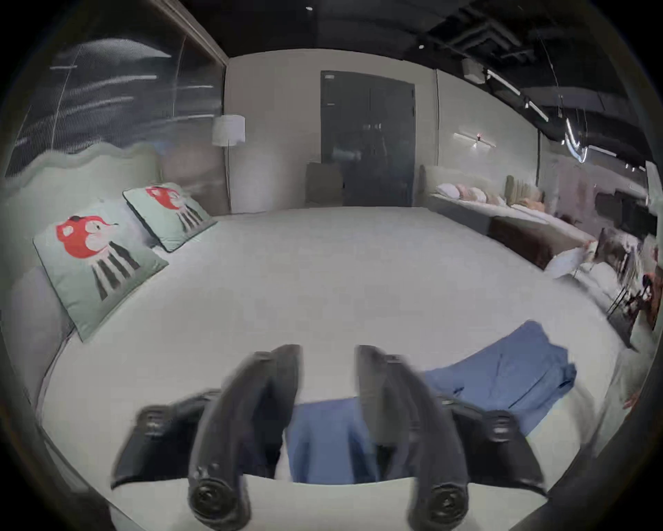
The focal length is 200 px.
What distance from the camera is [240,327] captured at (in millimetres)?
320

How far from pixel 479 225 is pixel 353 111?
2.21 meters

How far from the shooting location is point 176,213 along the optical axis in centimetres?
71.8

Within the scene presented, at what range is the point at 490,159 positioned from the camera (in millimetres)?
2607

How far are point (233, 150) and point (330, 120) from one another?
4.588ft

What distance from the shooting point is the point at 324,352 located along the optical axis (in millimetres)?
281

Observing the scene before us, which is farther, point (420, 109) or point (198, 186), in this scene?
point (420, 109)

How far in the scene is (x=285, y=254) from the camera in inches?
23.43

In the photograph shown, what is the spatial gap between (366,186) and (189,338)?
2.88m

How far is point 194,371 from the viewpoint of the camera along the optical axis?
22.7 cm

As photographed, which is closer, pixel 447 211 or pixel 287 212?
pixel 287 212

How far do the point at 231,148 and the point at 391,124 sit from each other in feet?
7.59

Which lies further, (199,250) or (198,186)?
(198,186)

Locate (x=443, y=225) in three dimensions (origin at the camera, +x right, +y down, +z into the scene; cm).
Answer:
(58.7, -20.8, 92.1)

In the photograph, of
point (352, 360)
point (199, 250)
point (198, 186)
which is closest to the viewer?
point (352, 360)

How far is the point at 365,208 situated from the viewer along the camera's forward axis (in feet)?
4.00

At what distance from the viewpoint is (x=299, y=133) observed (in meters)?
2.26

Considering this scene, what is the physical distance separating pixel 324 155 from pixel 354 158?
0.43 metres

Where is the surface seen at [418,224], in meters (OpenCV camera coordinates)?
(0.435, -0.208, 0.923)

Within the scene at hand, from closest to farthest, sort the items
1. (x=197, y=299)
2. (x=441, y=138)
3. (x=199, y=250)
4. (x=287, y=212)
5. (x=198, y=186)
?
1. (x=197, y=299)
2. (x=199, y=250)
3. (x=287, y=212)
4. (x=198, y=186)
5. (x=441, y=138)

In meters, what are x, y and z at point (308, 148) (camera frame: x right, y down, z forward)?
(-0.319, -1.593, 2.371)

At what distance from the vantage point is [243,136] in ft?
5.47

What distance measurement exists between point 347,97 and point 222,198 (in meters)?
2.22
